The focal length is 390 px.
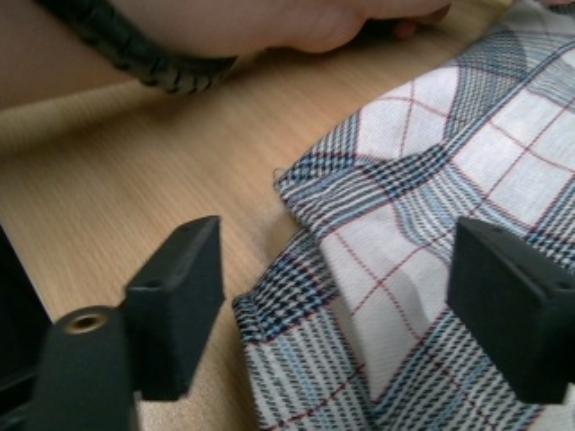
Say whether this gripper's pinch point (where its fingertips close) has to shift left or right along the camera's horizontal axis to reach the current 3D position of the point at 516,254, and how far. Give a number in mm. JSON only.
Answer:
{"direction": "right", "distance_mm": 32}

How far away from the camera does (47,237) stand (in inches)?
5.24

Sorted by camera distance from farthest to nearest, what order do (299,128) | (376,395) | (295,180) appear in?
(299,128) > (295,180) > (376,395)

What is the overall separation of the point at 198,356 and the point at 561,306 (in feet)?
0.213

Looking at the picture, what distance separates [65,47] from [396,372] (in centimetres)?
12.9

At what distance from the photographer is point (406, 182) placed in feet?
0.453

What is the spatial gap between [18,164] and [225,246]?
0.289ft

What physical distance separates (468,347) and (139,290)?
0.078m

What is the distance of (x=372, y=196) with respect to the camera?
130mm

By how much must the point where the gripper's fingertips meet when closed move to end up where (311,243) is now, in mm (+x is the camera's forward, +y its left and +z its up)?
(4, 6, -2)

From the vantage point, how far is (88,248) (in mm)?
131

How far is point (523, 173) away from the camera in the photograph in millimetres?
147

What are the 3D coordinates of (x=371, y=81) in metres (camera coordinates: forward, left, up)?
(0.183, -0.040, 0.063)

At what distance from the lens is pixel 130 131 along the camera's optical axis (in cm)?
16.1

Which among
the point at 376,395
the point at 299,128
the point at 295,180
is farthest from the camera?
the point at 299,128

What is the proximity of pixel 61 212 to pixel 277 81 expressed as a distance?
4.16 inches

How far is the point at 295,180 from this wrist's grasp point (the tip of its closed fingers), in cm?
2.9

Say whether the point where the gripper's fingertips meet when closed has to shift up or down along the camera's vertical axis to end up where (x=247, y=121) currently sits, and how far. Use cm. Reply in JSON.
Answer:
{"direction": "up", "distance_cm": 4.7}

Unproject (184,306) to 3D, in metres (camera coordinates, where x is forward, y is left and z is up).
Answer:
(0.070, 0.018, -0.016)

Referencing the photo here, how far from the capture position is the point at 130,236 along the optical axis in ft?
0.439

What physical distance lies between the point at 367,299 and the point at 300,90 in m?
0.110

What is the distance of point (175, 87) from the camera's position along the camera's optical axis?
0.137 metres

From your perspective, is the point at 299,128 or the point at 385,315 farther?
the point at 299,128

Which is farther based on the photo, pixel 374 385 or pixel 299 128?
pixel 299 128

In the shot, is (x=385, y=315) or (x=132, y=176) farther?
(x=132, y=176)

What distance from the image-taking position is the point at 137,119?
6.52 inches

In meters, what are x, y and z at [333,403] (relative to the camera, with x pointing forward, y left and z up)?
(0.093, -0.011, -0.045)
